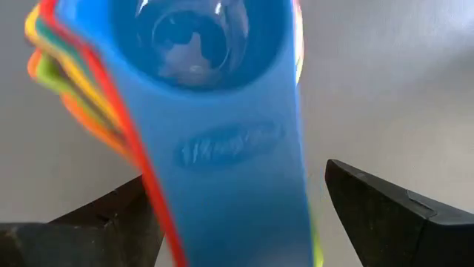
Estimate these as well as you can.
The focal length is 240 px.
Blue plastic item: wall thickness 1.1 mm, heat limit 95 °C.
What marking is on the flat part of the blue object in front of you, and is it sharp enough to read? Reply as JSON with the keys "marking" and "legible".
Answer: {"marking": "oval patch with blurry raised lettering", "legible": false}
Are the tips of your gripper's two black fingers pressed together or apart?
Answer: Apart
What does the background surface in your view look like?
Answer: A plain grey surface
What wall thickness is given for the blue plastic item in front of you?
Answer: 1.1 mm
Identify whether the blue handle at (237,178) is left or right of the gripper in the image.
Answer: left
